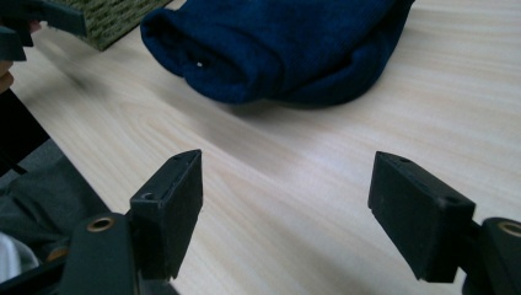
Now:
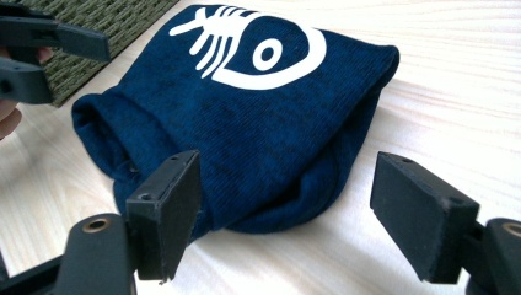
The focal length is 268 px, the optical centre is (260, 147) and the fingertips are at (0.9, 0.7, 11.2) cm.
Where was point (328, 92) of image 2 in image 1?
out of view
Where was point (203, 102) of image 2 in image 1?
[269, 2]
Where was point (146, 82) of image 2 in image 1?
[207, 5]
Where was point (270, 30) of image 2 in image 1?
out of view
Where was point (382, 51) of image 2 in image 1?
out of view
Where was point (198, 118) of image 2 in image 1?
[267, 11]
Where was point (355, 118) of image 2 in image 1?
[390, 23]
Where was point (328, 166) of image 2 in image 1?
[373, 47]
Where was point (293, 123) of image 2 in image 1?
[346, 13]
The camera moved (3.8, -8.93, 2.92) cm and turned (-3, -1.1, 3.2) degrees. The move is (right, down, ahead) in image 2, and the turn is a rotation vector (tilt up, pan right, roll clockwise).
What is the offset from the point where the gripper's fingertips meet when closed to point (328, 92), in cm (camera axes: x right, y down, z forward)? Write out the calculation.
Match in image 1: out of view, so can't triangulate
Depth: about 14.1 cm
Right of the camera = (x - centre x) * depth / focal length = (328 - 260) * 14.1 / 268 = 3.6 cm
Down from the camera = (y - centre y) * depth / focal length = (92 - 147) * 14.1 / 268 = -2.9 cm
From the fingertips = (right, down, depth) - fingertips = (3.6, -2.9, 14.1) - (0.9, 0.7, 11.2) = (2.7, -3.6, 2.9) cm
Would the fingertips close on that exact spot? no
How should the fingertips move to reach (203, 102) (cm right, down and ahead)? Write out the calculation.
Match in image 1: (269, 2)
Lens distortion: small
With the camera's turn undone = (269, 2) rotated by (3, 1.1, -3.2) degrees = (266, -17)
Parallax in y = -17 - 102 = -119 px
Pixels from centre = -17 - 147 = -164 px
Depth = (focal length * move down - pixels from centre * move ahead) / parallax = (268 * (-8.93) - (-164) * 2.92) / (-119) = (-2393.24 - (-478.88)) / (-119) = -1914.36 / (-119) = 16.1 cm
Right of the camera = (x - centre x) * depth / focal length = (203 - 260) * 16.1 / 268 = -3.4 cm
Down from the camera = (y - centre y) * depth / focal length = (102 - 147) * 16.1 / 268 = -2.7 cm
From the fingertips = (right, down, depth) - fingertips = (-3.4, -2.7, 16.1) - (0.9, 0.7, 11.2) = (-4.3, -3.4, 4.9) cm
Would the fingertips close on that exact spot? no
